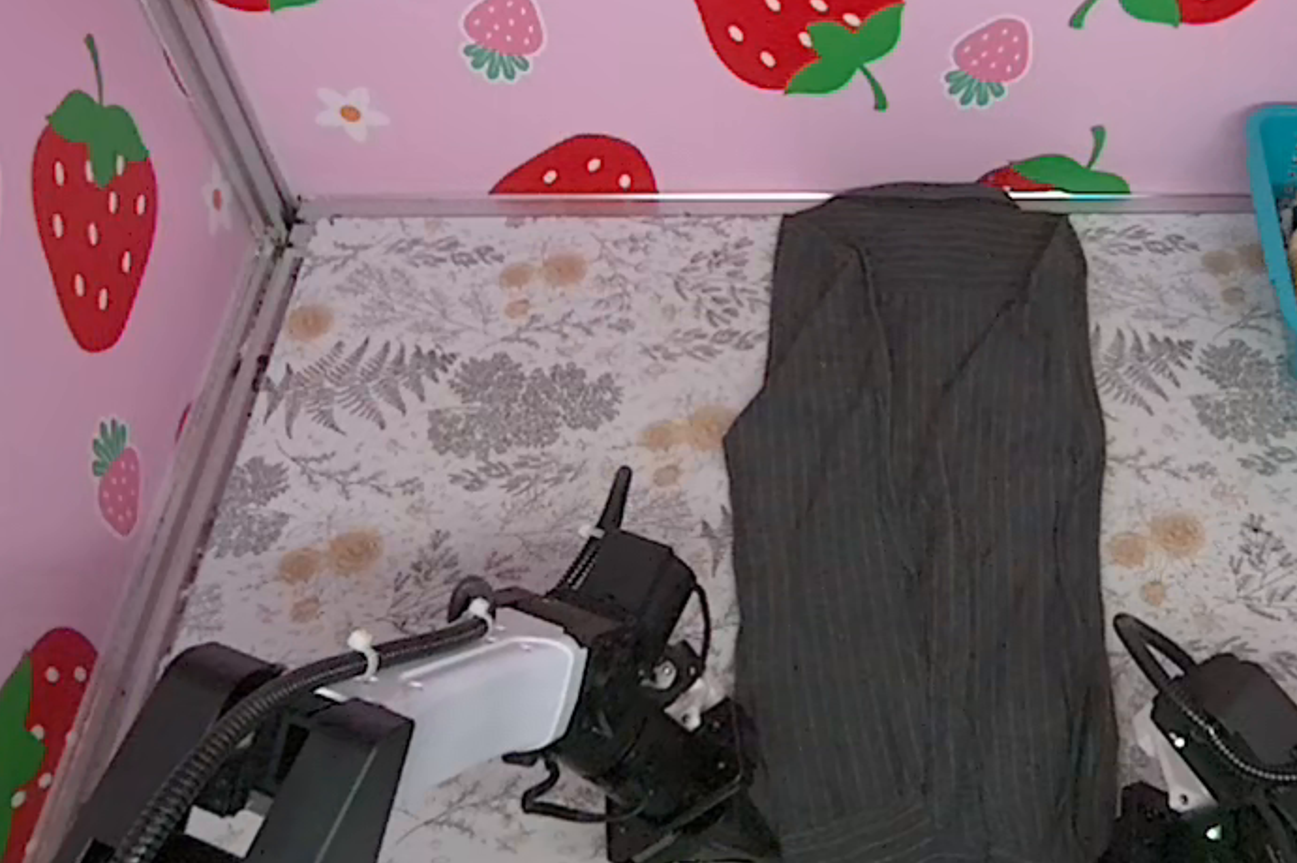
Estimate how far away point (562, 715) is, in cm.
66.5
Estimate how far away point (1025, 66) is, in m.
1.16
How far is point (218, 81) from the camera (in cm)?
113.3
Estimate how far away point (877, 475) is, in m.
1.04
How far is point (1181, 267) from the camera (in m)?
1.20
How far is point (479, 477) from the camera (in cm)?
105.6
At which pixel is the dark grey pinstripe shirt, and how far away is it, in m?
(909, 453), 1.055 m
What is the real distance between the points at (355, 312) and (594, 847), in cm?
51.4
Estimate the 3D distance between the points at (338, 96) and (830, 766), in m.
0.71
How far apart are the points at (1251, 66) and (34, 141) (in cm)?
93.0
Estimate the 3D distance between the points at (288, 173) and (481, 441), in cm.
36.1
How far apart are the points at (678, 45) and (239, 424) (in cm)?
47.0
